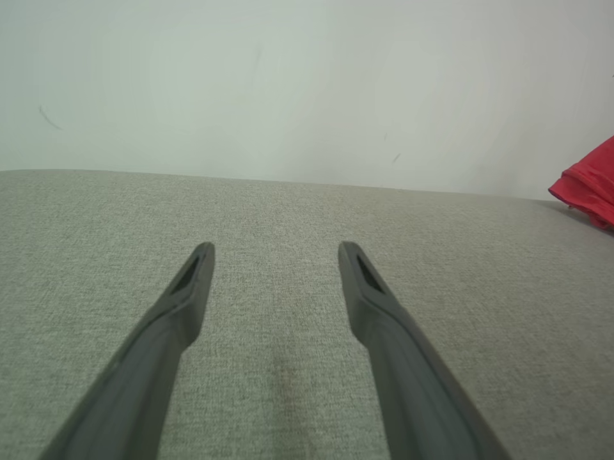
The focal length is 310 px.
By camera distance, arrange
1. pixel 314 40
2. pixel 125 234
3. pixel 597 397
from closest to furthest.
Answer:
pixel 597 397, pixel 125 234, pixel 314 40

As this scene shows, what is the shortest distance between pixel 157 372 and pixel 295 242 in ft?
0.58

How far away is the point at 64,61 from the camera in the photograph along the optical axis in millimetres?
369

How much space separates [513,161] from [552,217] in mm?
256

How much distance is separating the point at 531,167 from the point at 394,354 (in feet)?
2.32

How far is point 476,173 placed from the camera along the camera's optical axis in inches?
23.97

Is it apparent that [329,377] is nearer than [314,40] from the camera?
Yes

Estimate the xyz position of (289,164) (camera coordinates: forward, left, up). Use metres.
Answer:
(0.516, 0.031, 0.109)

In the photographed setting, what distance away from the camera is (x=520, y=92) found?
54.9 centimetres

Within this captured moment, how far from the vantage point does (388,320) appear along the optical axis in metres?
0.08

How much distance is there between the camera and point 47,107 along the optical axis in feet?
1.28

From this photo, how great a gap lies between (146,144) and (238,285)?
36.7cm

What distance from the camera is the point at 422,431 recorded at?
5.6 centimetres

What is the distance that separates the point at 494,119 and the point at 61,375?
0.67 metres

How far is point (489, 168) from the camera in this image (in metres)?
0.61

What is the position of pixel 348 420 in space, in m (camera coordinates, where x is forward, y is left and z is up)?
(0.136, -0.017, -0.082)

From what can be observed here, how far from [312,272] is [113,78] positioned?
40.7 centimetres

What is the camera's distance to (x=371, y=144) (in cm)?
53.2

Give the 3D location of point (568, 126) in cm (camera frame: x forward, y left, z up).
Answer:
(60.4, -48.0, 19.0)

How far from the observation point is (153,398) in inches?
2.48

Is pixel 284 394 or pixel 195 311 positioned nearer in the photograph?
pixel 195 311

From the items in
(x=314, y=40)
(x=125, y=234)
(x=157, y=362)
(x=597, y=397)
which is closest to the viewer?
(x=157, y=362)

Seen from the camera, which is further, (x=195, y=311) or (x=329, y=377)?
(x=329, y=377)
